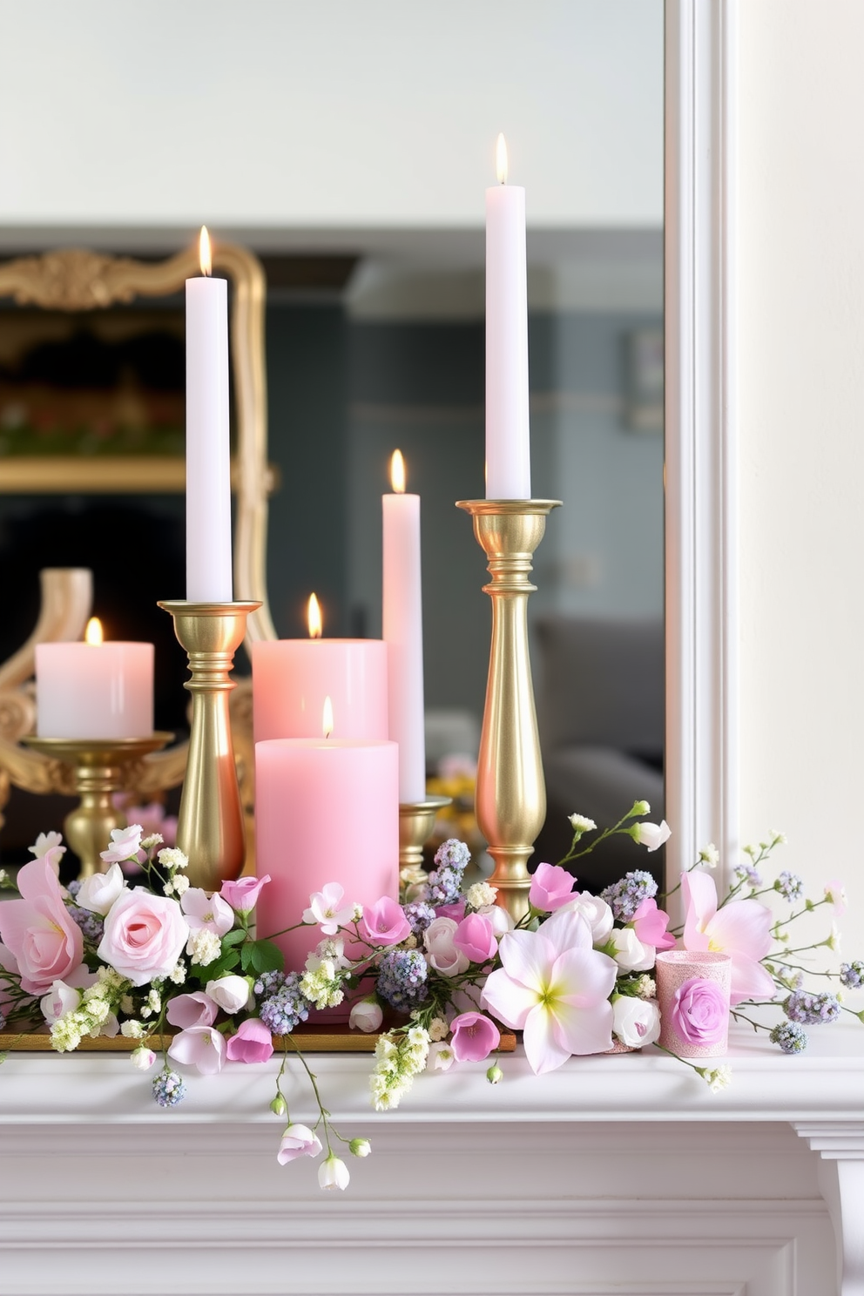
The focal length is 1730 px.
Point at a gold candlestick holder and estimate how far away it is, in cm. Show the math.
Position in the image: (510, 698)
Endpoints: (510, 499), (518, 919)
Size in the image = √((518 - 510)² + (919 - 499)²) = 420 px
Actual size ≈ 23.8 cm
Distance = focal length · actual size / size in the image = 1730 · 23.8 / 420 = 98.0 cm
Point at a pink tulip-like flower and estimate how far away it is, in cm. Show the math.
Position in the image: (553, 990)
Endpoints: (543, 923), (565, 1060)
Size in the image = √((565 - 543)² + (1060 - 923)²) = 139 px
Actual size ≈ 7.3 cm
Distance = focal length · actual size / size in the image = 1730 · 7.3 / 139 = 90.9 cm
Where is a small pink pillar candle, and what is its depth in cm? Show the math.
Position in the image: (507, 342)
Endpoints: (502, 135), (509, 498)
Size in the image = √((509 - 502)² + (498 - 135)²) = 363 px
Actual size ≈ 20.1 cm
Distance = focal length · actual size / size in the image = 1730 · 20.1 / 363 = 95.8 cm
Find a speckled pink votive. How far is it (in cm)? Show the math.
Position in the image: (693, 1002)
Endpoints: (691, 950), (697, 1056)
Size in the image = √((697 - 691)² + (1056 - 950)²) = 106 px
Actual size ≈ 5.7 cm
Distance = focal length · actual size / size in the image = 1730 · 5.7 / 106 = 93.0 cm
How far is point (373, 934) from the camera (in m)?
0.921
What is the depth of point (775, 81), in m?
1.051
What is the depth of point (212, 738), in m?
0.982
